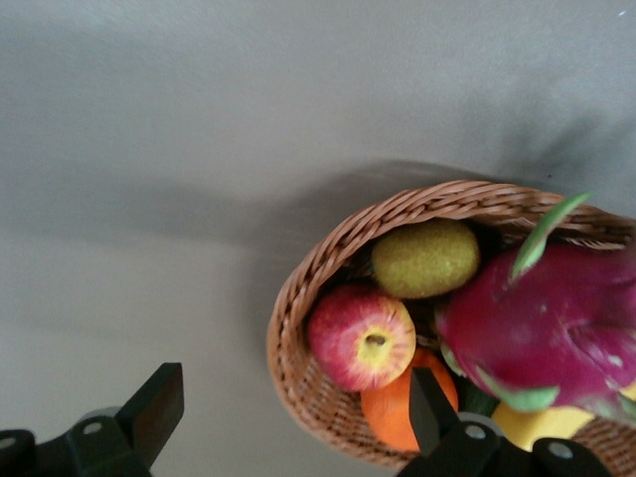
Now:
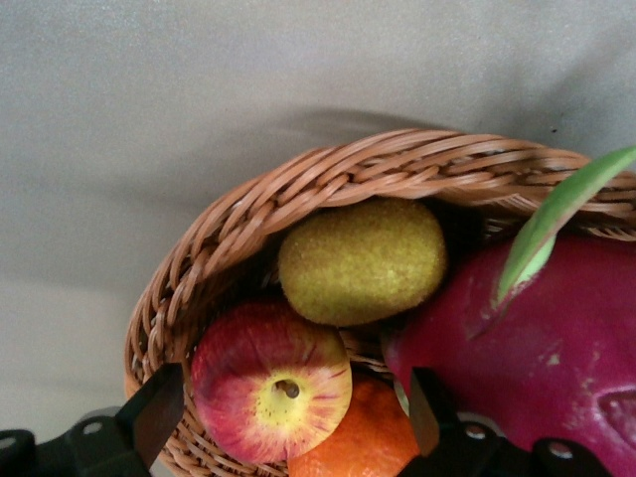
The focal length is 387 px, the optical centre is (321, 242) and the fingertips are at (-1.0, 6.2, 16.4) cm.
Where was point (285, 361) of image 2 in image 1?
[377, 320]
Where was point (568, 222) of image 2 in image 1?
[552, 233]
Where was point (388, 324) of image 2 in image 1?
[439, 301]
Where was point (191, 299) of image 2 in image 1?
[320, 280]
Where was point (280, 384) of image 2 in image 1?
[370, 338]
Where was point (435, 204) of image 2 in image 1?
[471, 223]
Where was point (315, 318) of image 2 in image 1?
[399, 292]
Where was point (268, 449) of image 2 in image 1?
[363, 379]
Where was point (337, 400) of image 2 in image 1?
[407, 349]
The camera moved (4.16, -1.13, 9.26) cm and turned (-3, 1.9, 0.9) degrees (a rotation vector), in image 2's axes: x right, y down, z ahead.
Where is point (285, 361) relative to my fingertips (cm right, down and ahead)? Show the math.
Match in image 1: (377, 320)
Lens distortion: small
With the camera's turn undone = (377, 320) rotated by (3, -1.9, -0.9) degrees = (365, 298)
Shift in x = 365 − 285 = 80 px
Pixels from centre = 365 − 321 = 44 px
Depth = (focal length × move right − pixels from centre × move ahead) ÷ shift = (387 × 4.16 − 44 × 9.26) ÷ 80 = (1609.92 − 407.44) ÷ 80 = 1202.48 ÷ 80 = 15.0 cm
Right of the camera = (x − centre x) × depth ÷ focal length = (285 − 321) × 15.0 ÷ 387 = -1.4 cm
Down from the camera = (y − centre y) × depth ÷ focal length = (361 − 242) × 15.0 ÷ 387 = 4.6 cm
From the fingertips = (right, down, depth) − fingertips = (-1.4, 4.6, 15.0) − (-1.0, 6.2, 16.4) = (-0.4, -1.6, -1.4) cm
Is that point where the fingertips would close? maybe
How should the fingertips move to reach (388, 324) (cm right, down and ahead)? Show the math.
Match in image 1: (439, 301)
Lens distortion: small
With the camera's turn undone = (439, 301) rotated by (3, -1.9, -0.9) degrees = (425, 278)
Shift in y = 278 − 324 = -46 px
Pixels from centre = 278 − 242 = 36 px
Depth = (focal length × move down − pixels from centre × move ahead) ÷ shift = (387 × (-1.13) − 36 × 9.26) ÷ (-46) = (-437.31 − 333.36) ÷ (-46) = -770.67 ÷ (-46) = 16.8 cm
Right of the camera = (x − centre x) × depth ÷ focal length = (388 − 321) × 16.8 ÷ 387 = 2.9 cm
Down from the camera = (y − centre y) × depth ÷ focal length = (324 − 242) × 16.8 ÷ 387 = 3.6 cm
From the fingertips = (right, down, depth) − fingertips = (2.9, 3.6, 16.8) − (-1.0, 6.2, 16.4) = (3.9, -2.6, 0.4) cm
Is that point where the fingertips would close? no
